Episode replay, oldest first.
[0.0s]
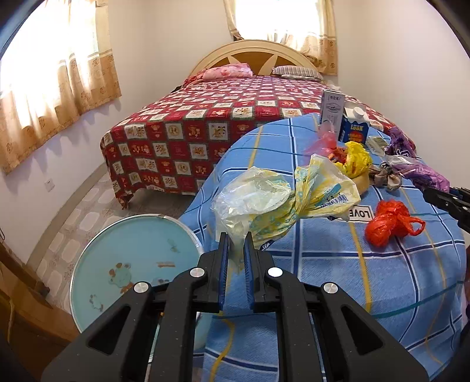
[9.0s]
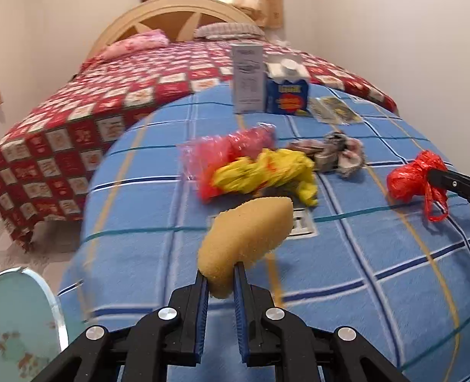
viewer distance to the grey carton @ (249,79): 0.370 m
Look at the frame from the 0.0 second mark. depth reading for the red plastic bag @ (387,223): 0.158 m
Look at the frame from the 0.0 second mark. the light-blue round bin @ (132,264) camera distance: 0.289 m
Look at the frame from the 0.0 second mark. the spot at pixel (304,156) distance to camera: 0.344 m
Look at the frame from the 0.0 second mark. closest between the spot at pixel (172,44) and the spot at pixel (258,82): The spot at pixel (258,82)
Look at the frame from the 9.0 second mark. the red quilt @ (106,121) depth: 0.589 m
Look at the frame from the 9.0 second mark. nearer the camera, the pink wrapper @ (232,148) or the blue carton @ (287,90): The pink wrapper
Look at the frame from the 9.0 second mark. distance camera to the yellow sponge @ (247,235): 0.120 m
